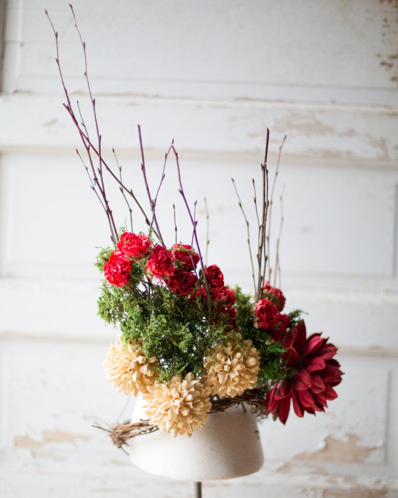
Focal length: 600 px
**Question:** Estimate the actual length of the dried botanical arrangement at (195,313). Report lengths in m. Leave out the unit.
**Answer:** 0.582

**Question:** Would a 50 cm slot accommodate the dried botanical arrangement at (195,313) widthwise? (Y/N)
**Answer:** Y

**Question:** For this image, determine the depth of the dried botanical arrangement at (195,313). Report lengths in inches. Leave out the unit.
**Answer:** 28.9

